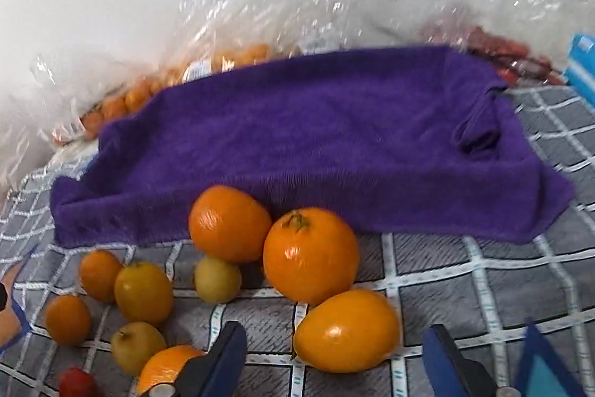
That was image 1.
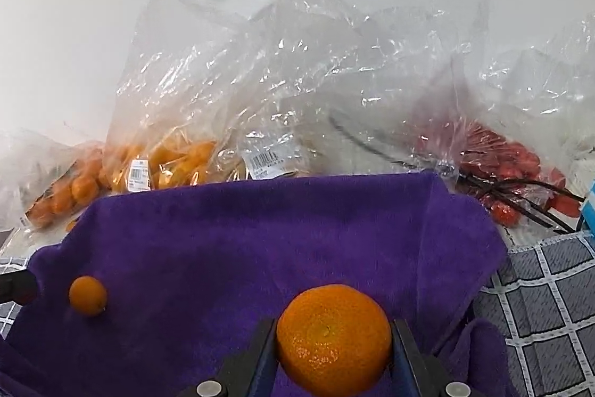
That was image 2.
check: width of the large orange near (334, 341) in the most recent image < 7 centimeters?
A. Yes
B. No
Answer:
A. Yes
